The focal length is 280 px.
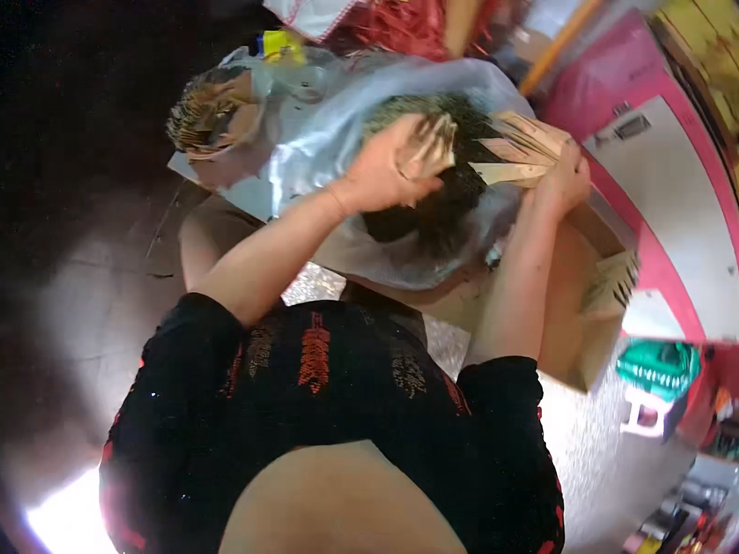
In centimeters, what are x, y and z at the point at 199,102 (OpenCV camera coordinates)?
(-27.1, -26.4, 31.6)

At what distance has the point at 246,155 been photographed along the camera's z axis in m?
0.413

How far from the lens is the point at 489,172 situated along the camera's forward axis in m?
0.278

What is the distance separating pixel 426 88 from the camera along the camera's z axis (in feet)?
1.223

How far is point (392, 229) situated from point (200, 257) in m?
0.291

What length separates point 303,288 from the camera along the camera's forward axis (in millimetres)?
961

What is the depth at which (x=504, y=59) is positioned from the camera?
1.890ft

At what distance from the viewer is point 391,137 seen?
252mm

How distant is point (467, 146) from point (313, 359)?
387mm

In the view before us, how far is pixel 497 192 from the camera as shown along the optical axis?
39.3 cm

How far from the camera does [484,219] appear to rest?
15.61 inches

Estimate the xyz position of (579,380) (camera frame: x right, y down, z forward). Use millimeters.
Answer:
(446, 229, 458)

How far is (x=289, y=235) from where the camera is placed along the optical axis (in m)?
0.273

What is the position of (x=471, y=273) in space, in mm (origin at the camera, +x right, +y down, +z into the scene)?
(167, -5, 446)
